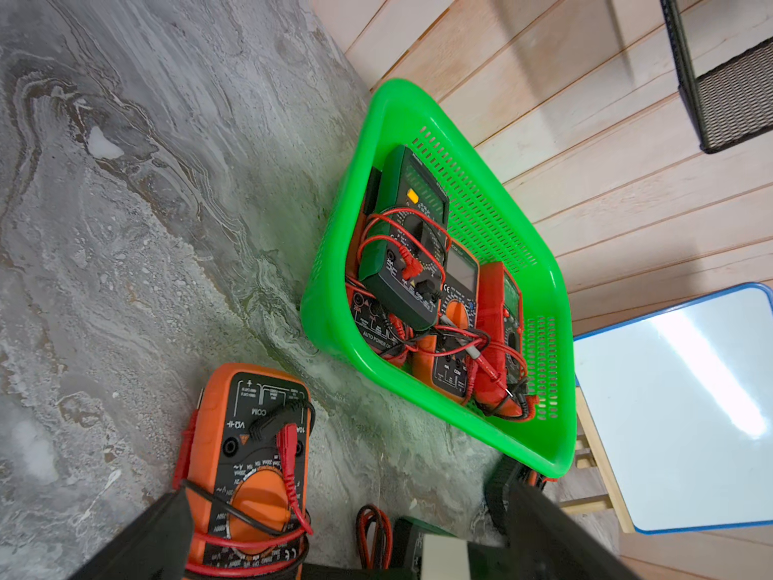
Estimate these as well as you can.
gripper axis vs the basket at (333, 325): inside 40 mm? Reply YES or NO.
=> YES
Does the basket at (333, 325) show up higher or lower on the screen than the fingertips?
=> higher
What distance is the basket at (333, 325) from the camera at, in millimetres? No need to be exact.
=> 206
